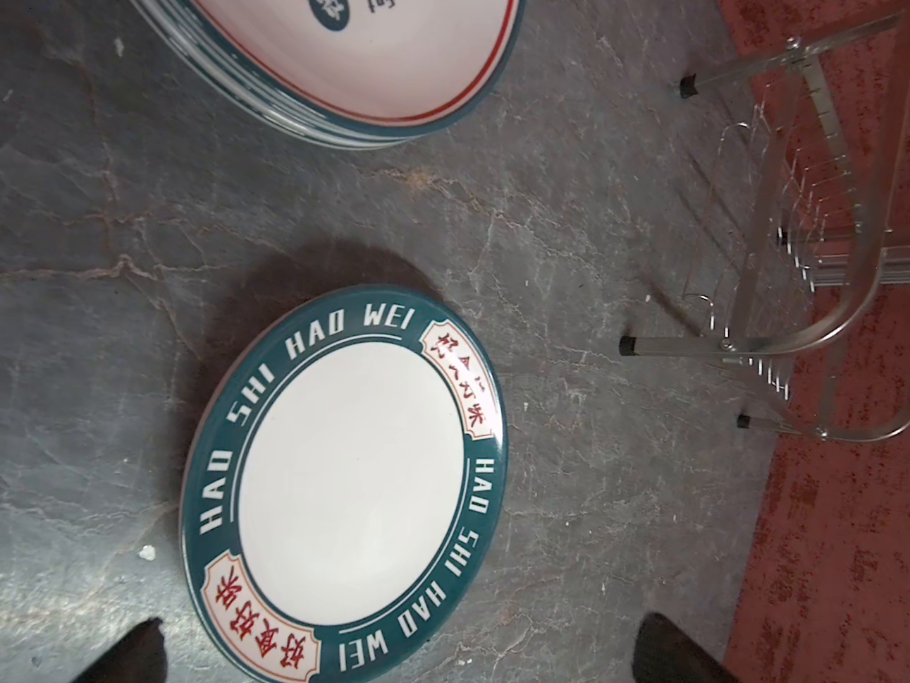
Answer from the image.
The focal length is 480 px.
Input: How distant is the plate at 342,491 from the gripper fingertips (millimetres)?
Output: 152mm.
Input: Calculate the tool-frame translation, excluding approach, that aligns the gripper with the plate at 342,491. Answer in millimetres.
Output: Left 30mm and down 73mm.
